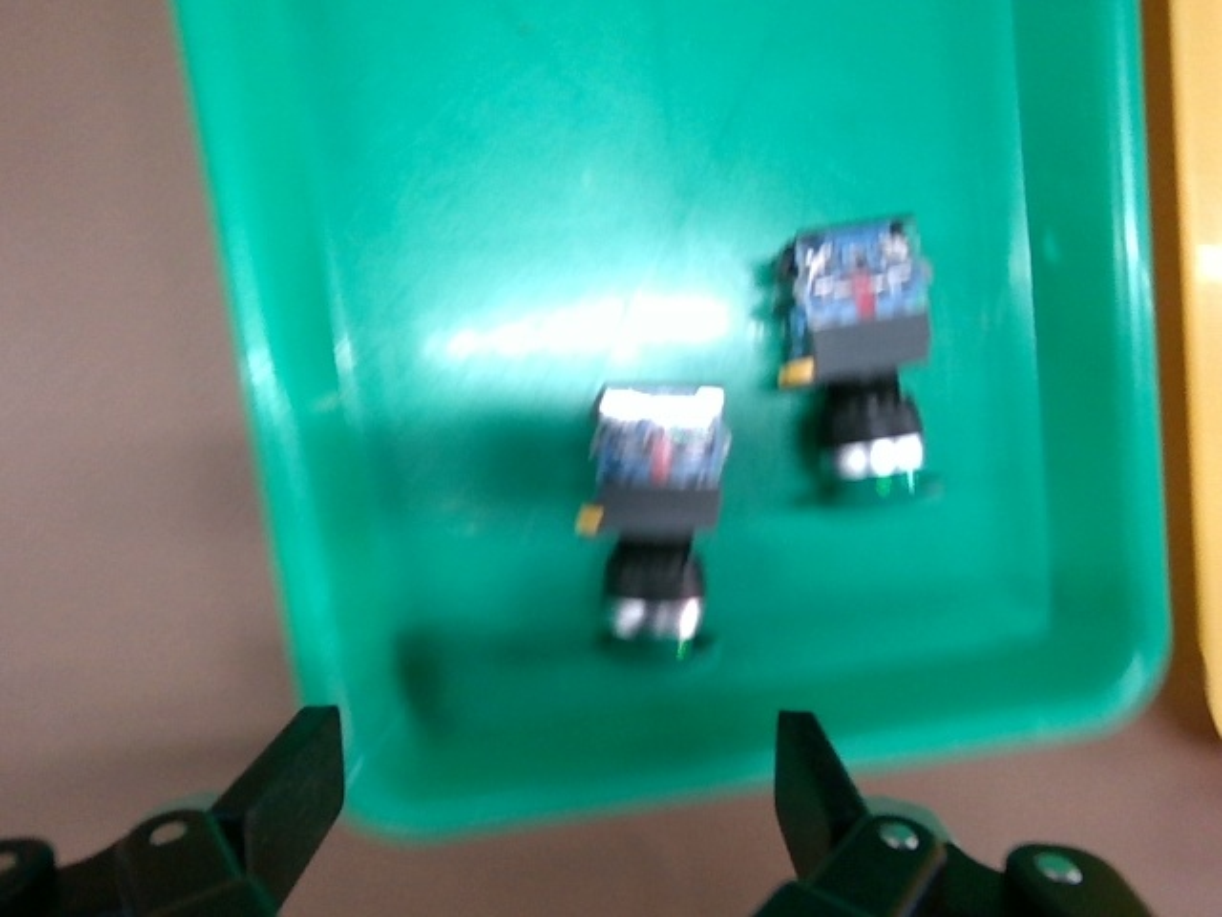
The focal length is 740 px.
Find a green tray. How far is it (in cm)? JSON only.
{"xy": [493, 211], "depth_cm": 21.8}
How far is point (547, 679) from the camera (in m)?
0.23
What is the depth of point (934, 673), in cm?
23.4
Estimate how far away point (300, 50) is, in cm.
21.0
